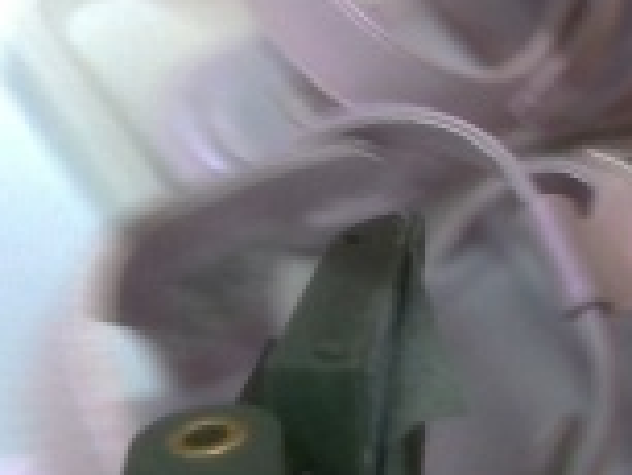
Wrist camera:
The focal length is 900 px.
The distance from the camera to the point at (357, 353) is 8 cm.
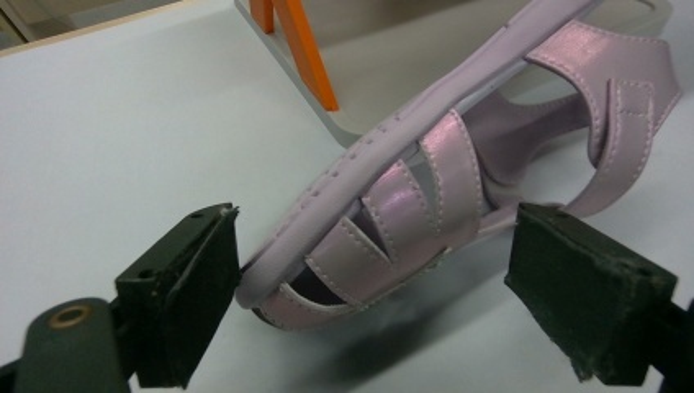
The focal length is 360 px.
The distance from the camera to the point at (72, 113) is 23 cm.
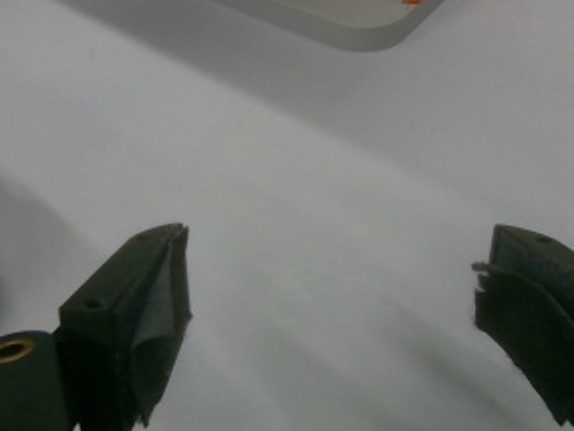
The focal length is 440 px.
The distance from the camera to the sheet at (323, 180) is 16 cm.
